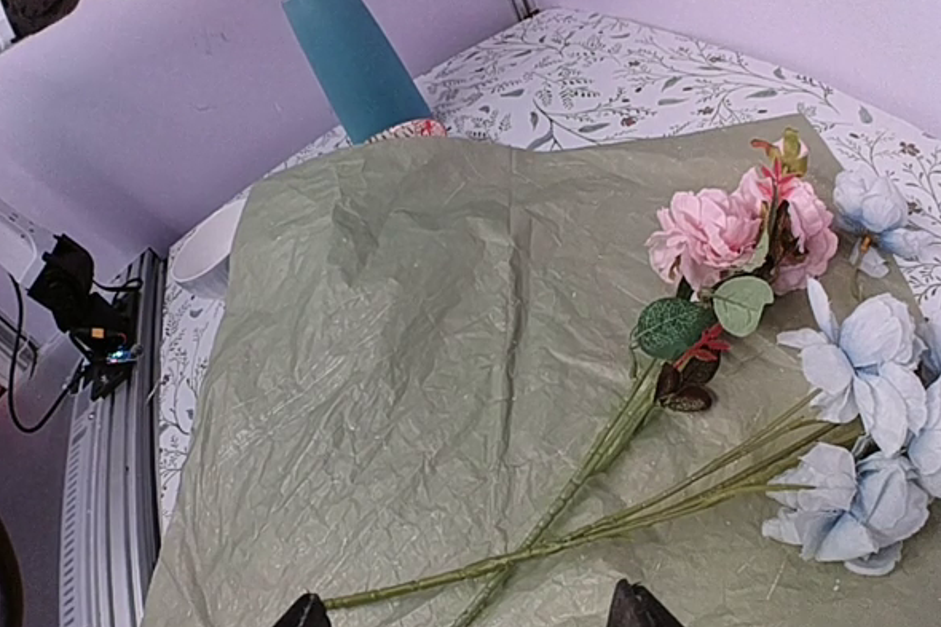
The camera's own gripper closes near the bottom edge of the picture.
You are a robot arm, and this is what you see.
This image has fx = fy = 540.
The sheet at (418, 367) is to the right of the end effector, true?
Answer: no
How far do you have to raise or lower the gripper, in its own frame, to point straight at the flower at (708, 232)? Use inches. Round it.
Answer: up: 1 inch
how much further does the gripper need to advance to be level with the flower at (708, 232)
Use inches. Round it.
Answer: 8 inches
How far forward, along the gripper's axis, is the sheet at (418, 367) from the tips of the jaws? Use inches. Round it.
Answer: 10 inches
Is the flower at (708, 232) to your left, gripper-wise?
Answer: no
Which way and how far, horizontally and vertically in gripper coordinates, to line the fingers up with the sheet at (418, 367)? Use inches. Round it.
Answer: left: 1 inch; down: 3 inches
